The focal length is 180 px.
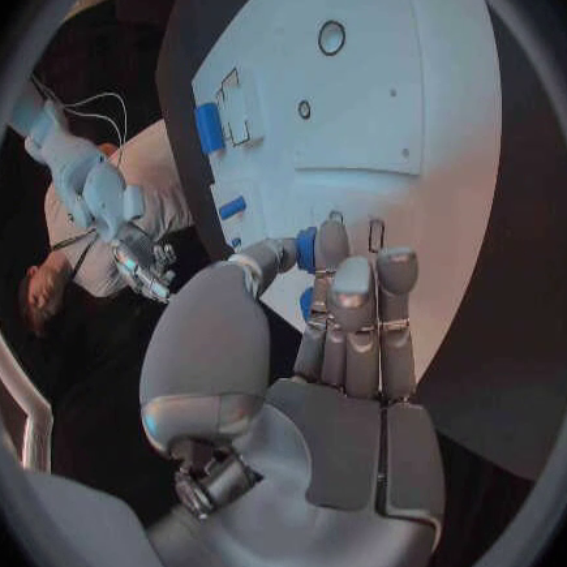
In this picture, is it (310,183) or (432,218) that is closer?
(432,218)

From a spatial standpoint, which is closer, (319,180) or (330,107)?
(330,107)

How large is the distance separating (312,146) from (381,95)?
64 mm

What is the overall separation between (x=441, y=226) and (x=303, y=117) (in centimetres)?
12.3

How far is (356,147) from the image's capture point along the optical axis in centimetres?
10.2

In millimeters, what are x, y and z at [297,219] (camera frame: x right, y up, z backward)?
(15, 55, -183)

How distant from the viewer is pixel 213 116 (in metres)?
0.197

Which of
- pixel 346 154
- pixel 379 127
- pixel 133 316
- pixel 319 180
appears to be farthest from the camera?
pixel 133 316

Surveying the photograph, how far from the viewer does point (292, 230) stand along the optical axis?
0.647ft

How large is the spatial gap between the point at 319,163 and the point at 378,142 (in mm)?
51

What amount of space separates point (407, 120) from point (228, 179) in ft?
0.833

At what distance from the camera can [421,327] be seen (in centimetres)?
12.9

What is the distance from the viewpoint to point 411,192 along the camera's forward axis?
0.092 metres

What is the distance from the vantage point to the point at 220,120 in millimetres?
202

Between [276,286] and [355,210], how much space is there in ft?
0.614

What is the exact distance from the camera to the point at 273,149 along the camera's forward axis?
6.51 inches

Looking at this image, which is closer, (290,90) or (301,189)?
(290,90)

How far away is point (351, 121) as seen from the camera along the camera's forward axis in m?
0.095

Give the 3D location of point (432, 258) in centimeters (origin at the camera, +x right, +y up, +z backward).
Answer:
(10.7, 1.4, -10.0)

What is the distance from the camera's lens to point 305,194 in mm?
161

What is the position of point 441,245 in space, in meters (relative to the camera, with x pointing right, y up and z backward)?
(0.108, 0.020, -0.091)

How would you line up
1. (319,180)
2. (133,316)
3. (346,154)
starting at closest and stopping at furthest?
(346,154) < (319,180) < (133,316)

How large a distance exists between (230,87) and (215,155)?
0.133 metres
